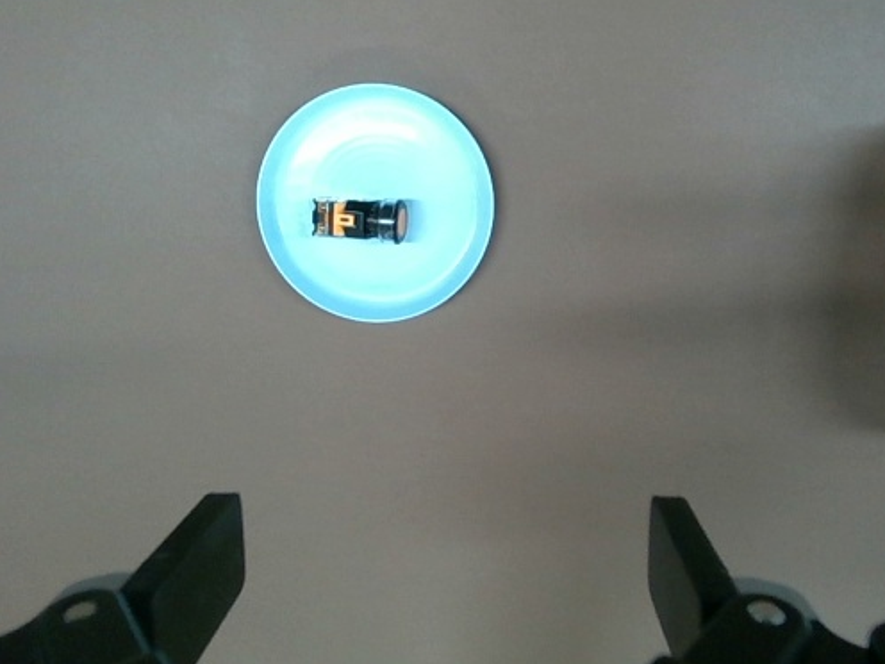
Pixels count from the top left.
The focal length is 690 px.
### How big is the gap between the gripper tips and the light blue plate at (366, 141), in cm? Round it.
42 centimetres

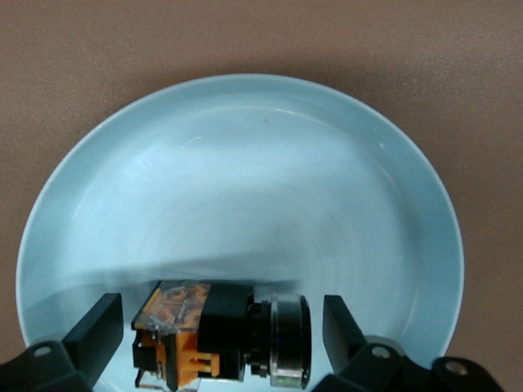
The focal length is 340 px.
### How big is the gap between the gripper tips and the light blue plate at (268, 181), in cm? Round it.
7 centimetres

